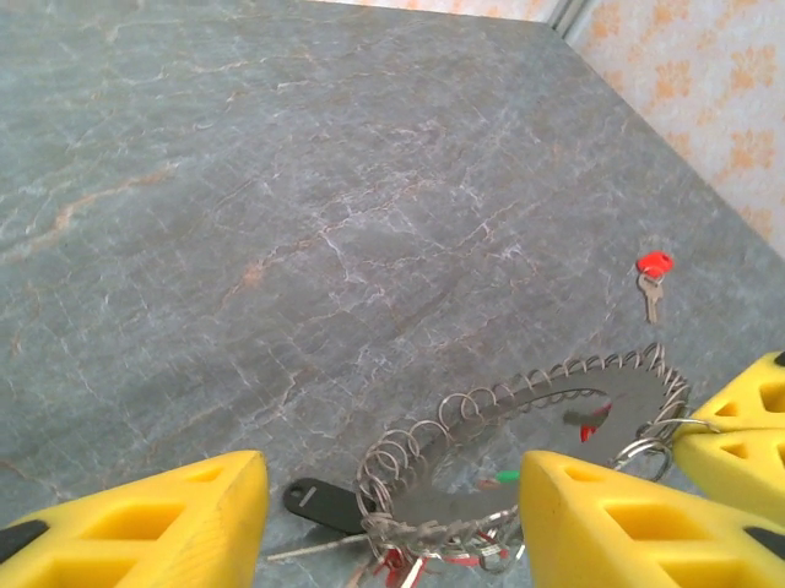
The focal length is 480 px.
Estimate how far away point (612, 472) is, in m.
0.080
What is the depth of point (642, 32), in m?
0.670
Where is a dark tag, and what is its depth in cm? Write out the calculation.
Pixel: (321, 505)
Edge pixels: (318, 524), (335, 485)
Size in pixels = sqrt((335 - 318)^2 + (524 - 485)^2) = 43 px
Real size ≈ 1.9 cm
Distance = focal length * real size / size in pixels = 480 * 1.9 / 43 = 21.2 cm
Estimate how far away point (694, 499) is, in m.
0.071
